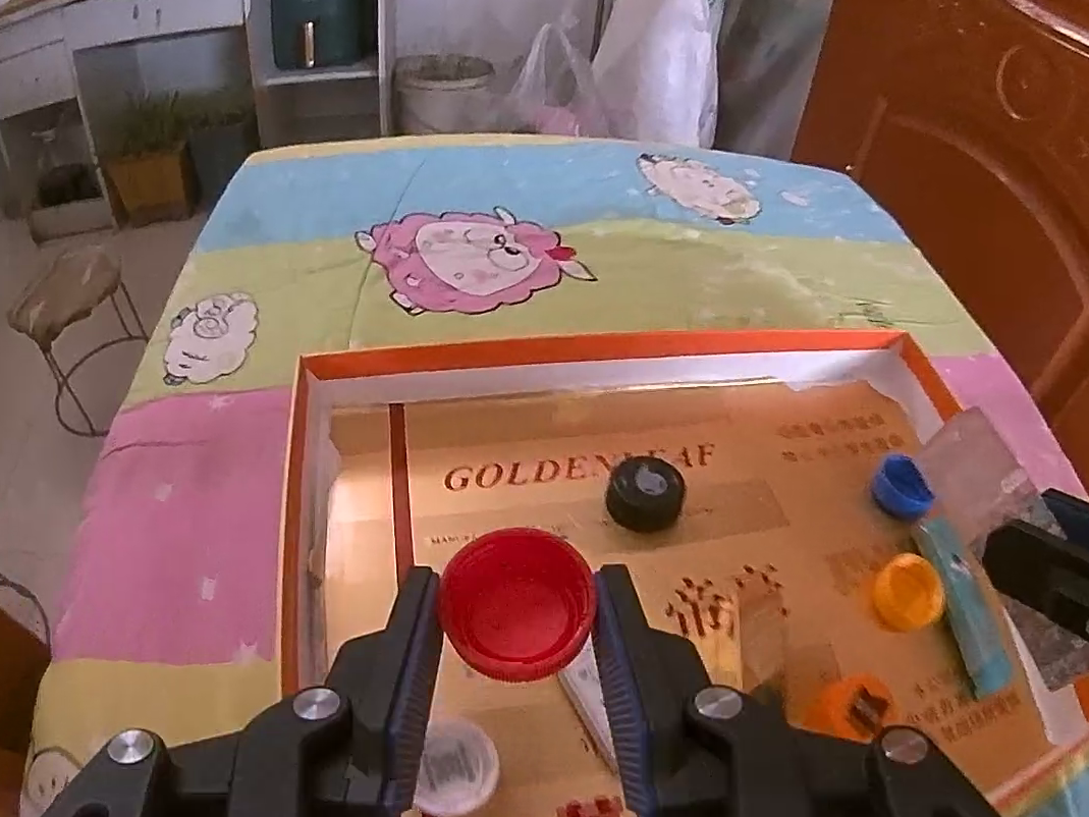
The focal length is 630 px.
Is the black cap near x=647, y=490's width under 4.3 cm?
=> yes
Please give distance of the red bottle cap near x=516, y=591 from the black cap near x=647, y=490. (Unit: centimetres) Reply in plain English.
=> Estimated: 11.8 cm.
